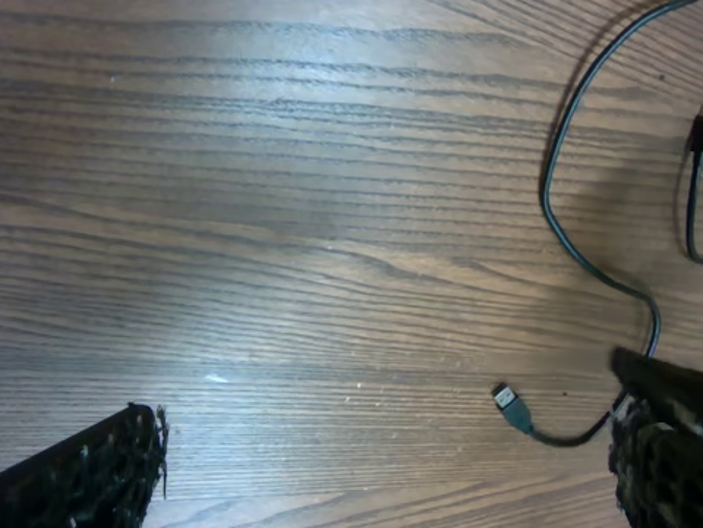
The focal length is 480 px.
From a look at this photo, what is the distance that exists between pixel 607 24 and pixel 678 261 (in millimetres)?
177

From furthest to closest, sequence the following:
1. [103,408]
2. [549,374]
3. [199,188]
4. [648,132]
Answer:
[549,374], [648,132], [103,408], [199,188]

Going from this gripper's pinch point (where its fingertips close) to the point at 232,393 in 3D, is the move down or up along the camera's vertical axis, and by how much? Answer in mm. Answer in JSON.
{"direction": "down", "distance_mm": 35}

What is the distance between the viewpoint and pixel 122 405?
246 mm

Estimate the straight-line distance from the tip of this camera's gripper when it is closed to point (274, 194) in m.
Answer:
0.157

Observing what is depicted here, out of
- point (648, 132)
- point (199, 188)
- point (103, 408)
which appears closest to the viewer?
point (199, 188)

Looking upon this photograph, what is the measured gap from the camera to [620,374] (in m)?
0.253

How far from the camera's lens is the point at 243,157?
0.221 m

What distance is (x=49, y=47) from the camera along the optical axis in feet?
0.624

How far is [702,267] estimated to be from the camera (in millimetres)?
329

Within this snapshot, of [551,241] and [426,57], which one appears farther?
[551,241]

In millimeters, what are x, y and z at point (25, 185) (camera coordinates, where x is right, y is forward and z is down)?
(-131, 203, -32)

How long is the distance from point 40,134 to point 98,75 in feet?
0.108

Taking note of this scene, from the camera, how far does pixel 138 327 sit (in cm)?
23.5

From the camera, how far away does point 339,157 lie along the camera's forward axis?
0.764ft

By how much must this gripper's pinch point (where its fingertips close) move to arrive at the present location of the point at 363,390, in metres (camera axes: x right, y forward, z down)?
(0.000, 0.188, 0.041)

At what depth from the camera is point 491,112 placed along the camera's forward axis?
0.245 meters

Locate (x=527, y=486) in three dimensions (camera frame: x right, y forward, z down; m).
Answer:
(0.136, 0.354, 0.171)

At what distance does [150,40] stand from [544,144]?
0.658 feet

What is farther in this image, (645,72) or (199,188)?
(645,72)

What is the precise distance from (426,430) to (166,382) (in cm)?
16.1

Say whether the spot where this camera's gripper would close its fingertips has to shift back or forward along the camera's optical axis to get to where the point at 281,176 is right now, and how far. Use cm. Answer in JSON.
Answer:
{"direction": "forward", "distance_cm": 13.4}

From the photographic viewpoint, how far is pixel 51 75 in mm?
194

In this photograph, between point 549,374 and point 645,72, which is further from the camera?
point 549,374

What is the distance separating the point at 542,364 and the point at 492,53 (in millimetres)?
202

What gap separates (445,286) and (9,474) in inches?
8.98

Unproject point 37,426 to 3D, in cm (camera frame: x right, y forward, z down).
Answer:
(-14.8, 23.8, 7.7)
